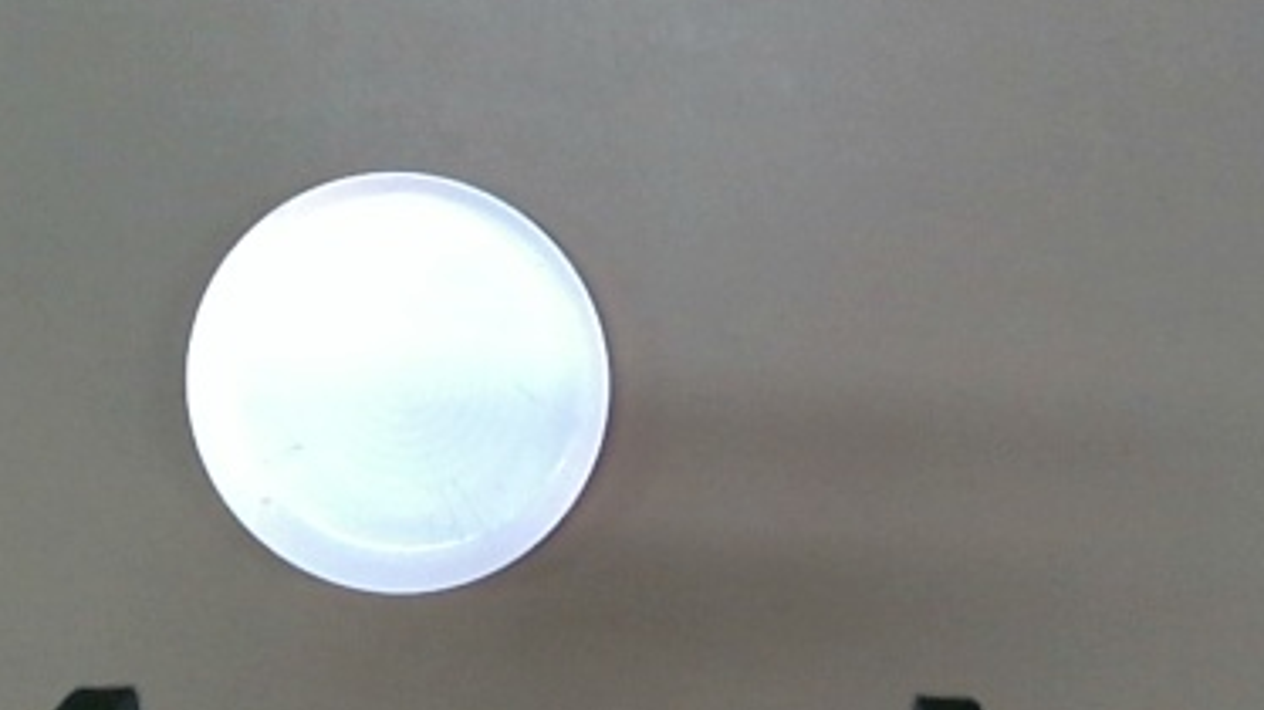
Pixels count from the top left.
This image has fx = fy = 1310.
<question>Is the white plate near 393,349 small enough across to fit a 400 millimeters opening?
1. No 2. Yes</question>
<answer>2</answer>
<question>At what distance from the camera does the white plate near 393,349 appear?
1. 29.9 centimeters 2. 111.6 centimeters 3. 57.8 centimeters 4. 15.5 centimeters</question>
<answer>3</answer>
